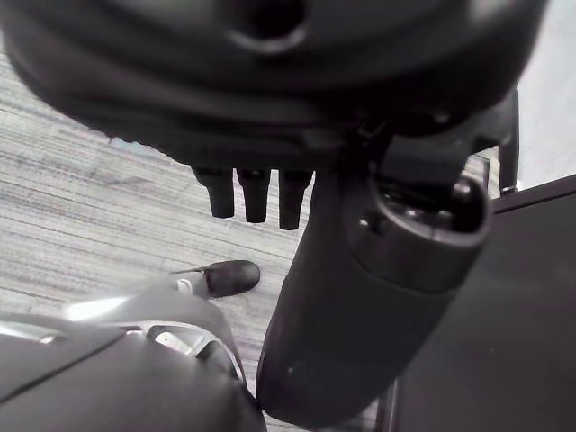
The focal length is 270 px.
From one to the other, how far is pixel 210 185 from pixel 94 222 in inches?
23.63

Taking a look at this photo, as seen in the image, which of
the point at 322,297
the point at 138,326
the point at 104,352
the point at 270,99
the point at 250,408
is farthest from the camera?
the point at 138,326

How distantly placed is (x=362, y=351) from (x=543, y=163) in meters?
1.019

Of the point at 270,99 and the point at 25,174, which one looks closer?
the point at 270,99

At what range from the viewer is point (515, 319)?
0.255m

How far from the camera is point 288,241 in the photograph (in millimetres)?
656

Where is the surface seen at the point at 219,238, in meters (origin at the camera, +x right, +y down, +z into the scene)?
(-0.163, 0.031, 0.631)

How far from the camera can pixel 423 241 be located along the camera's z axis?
0.163ft

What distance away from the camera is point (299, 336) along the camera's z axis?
0.079 meters

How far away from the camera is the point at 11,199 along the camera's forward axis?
56.1cm

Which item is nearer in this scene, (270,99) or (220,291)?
(270,99)

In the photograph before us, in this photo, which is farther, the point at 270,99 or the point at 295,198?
the point at 295,198

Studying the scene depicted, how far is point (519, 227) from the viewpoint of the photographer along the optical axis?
0.906ft

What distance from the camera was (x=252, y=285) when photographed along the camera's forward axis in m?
0.562

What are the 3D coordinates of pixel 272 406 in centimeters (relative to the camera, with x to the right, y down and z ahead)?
(-0.6, 6.6, 9.9)

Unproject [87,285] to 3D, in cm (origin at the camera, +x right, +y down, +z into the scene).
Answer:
(-41.6, 12.6, 56.0)

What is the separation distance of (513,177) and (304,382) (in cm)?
100.6

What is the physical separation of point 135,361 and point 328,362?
126 millimetres

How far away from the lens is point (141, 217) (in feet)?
1.989

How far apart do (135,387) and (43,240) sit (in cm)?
61.4

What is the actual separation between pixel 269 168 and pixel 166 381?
12.7cm

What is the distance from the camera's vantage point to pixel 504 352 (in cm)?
25.6

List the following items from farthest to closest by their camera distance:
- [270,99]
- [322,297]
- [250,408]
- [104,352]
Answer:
[104,352] → [250,408] → [322,297] → [270,99]
